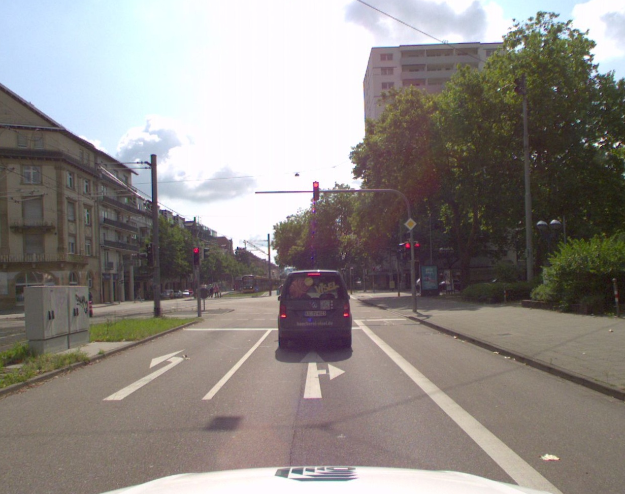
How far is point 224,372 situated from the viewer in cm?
823

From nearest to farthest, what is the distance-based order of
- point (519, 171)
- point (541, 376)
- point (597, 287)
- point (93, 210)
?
1. point (541, 376)
2. point (597, 287)
3. point (519, 171)
4. point (93, 210)

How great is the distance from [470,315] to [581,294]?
3.61 m

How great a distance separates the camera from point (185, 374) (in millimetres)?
8226

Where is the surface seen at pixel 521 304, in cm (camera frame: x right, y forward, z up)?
(898, 2110, -248)

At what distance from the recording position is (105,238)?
205 feet

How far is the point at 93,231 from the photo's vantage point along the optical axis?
193ft

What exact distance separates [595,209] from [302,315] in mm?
34447

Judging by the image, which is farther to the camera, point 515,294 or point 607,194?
point 607,194

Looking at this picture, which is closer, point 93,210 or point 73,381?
point 73,381

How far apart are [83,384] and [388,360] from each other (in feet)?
17.5

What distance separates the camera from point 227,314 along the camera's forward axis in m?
23.6

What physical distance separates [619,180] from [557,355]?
35.3 m

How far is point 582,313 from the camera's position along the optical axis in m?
16.1

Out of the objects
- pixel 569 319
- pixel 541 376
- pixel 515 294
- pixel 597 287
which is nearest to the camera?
pixel 541 376

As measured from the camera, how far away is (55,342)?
34.0ft

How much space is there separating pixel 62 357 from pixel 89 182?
54831 millimetres

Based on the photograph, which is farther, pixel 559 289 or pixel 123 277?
pixel 123 277

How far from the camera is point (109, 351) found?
10.5 m

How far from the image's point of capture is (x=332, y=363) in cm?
923

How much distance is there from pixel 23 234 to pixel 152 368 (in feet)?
160

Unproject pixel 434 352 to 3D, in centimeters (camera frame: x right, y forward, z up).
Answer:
(258, 1034, -222)

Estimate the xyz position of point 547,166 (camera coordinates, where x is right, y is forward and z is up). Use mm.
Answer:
(17476, 37355, 5836)
